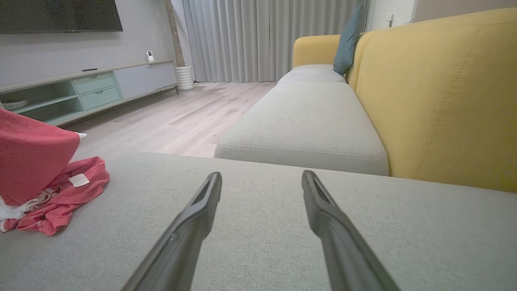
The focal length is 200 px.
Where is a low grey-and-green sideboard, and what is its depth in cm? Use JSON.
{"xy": [65, 97], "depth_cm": 172.3}
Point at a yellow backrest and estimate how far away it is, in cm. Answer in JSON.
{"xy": [431, 78], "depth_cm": 43.3}
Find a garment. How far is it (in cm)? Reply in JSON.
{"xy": [43, 220], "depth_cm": 32.3}
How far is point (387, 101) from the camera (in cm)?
68.1
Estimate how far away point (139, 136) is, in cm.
168.7
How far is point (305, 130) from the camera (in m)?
0.67
